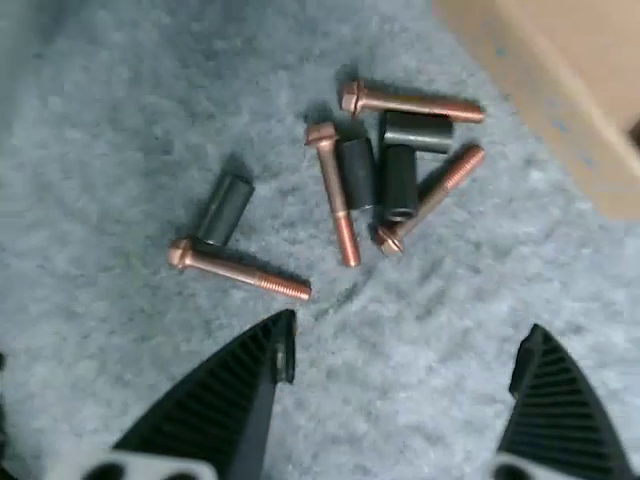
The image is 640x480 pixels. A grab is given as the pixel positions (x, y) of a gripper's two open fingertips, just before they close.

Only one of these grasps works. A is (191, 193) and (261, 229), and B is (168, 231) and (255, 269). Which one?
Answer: A

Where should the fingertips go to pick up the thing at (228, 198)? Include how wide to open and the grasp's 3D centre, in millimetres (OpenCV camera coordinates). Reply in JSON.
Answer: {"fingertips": [[192, 193], [262, 227]], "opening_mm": 39, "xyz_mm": [-54, -16, 233]}

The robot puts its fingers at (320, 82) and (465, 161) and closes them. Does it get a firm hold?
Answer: Yes

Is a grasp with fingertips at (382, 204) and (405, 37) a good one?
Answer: No

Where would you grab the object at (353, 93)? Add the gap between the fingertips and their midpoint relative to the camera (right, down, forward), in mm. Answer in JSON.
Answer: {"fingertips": [[319, 90], [426, 222]], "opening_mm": 87, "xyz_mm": [22, -43, 232]}

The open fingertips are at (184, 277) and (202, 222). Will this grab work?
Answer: No

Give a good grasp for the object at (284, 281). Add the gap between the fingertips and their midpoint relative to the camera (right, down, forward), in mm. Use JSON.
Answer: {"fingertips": [[231, 300], [255, 242]], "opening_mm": 33, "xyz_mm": [-46, 16, 237]}

